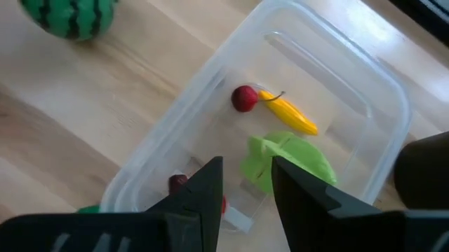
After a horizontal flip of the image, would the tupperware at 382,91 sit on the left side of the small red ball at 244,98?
yes
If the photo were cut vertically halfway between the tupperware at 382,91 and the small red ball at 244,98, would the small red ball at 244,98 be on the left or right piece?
left
